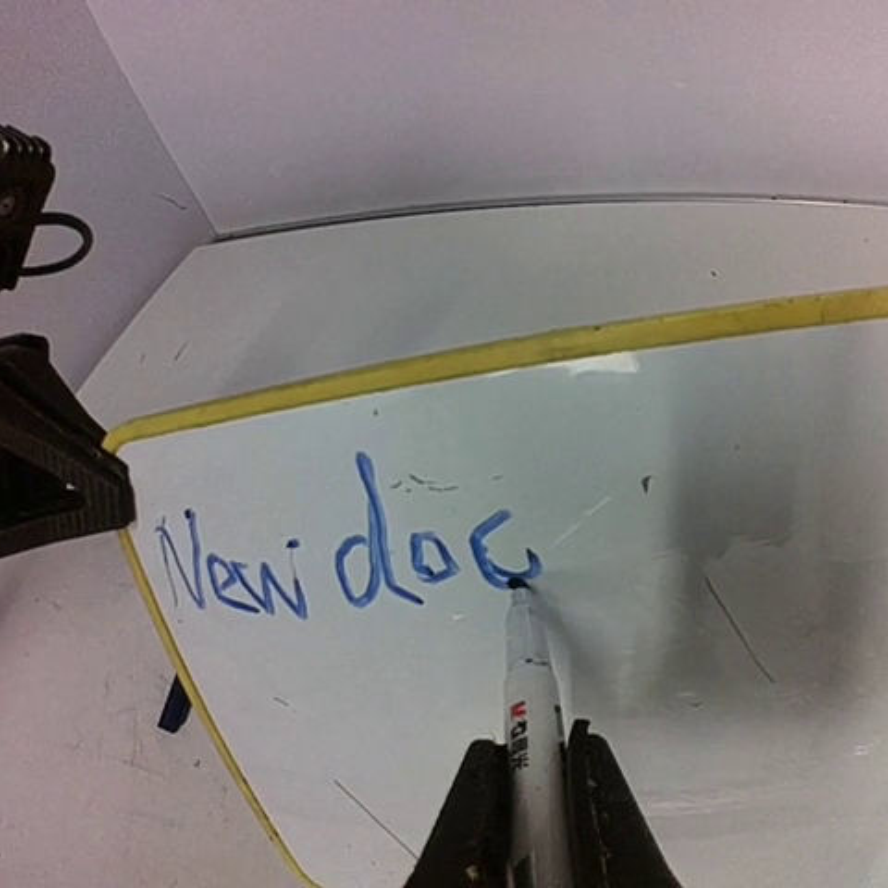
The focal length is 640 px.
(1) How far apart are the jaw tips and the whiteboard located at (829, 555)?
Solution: 0.074 m
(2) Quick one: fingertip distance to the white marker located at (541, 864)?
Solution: 0.033 m
